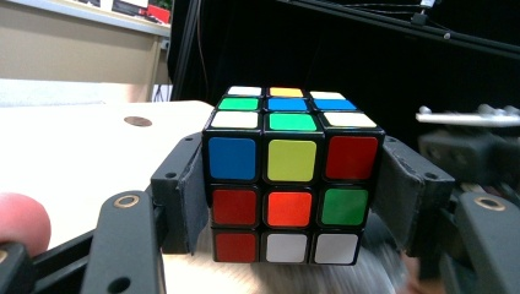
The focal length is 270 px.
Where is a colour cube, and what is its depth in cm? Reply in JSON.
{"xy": [293, 142], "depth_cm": 8.9}
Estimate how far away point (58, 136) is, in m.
0.36
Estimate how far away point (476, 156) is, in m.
0.17
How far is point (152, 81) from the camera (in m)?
1.88
